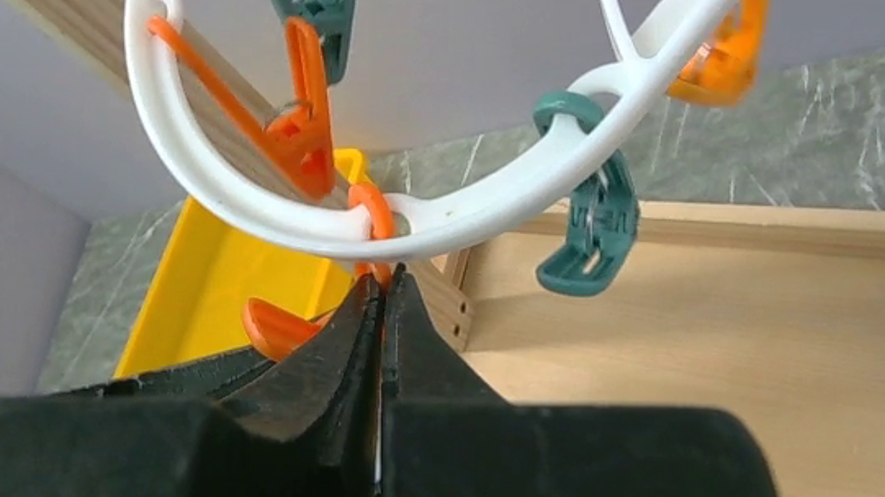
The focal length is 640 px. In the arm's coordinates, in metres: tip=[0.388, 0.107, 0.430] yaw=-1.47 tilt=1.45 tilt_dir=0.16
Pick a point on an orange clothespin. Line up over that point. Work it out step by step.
Orange clothespin: pixel (717, 77)
Going straight down, the gripper lands at: (385, 289)
Offset right in the image ≈ 0.080 m
Offset up in the image ≈ 0.032 m
Image right, in the arm's axes = (cos(yaw), sin(yaw)) = (cos(-1.47), sin(-1.47)) = (0.101, -0.995)
Image up, in the arm's axes = (-sin(yaw), cos(yaw)) = (0.995, 0.101)
Move = offset right × image right + offset up × image up = 0.080 × (0.101, -0.995) + 0.032 × (0.995, 0.101) = (0.040, -0.076) m
Goal = tip + move = (0.388, 0.107) + (0.040, -0.076) = (0.428, 0.031) m
Distance to move = √(0.040² + (-0.076)²) = 0.086 m
Lined up before moving (within 0.02 m)? 0.086 ≥ 0.02, so no
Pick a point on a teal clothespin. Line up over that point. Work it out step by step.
Teal clothespin: pixel (327, 8)
Going straight down, the gripper lands at: (385, 289)
Offset right in the image ≈ -0.007 m
Offset up in the image ≈ 0.076 m
Image right, in the arm's axes = (cos(yaw), sin(yaw)) = (cos(-1.47), sin(-1.47)) = (0.101, -0.995)
Image up, in the arm's axes = (-sin(yaw), cos(yaw)) = (0.995, 0.101)
Move = offset right × image right + offset up × image up = -0.007 × (0.101, -0.995) + 0.076 × (0.995, 0.101) = (0.075, 0.015) m
Goal = tip + move = (0.388, 0.107) + (0.075, 0.015) = (0.463, 0.122) m
Distance to move = √(0.075² + 0.015²) = 0.076 m
Lined up before moving (within 0.02 m)? 0.076 ≥ 0.02, so no
